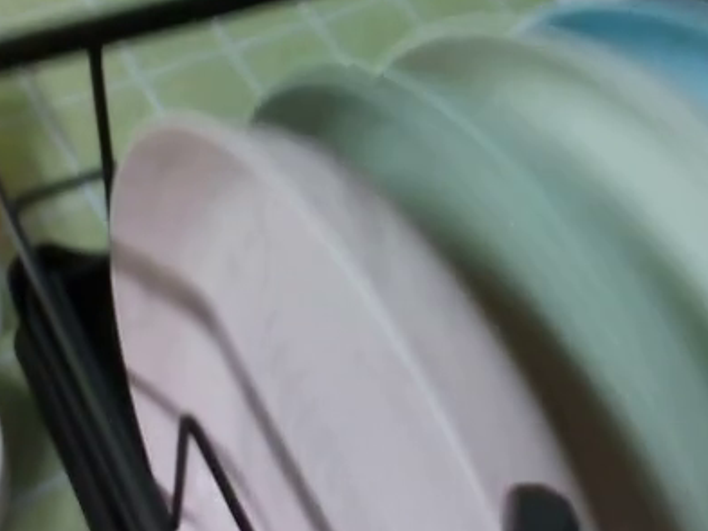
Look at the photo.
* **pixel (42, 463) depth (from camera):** 12.6 inches.
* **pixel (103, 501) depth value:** 11.8 inches.
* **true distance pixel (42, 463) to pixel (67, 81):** 6.5 inches.
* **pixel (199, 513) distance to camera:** 10.7 inches.
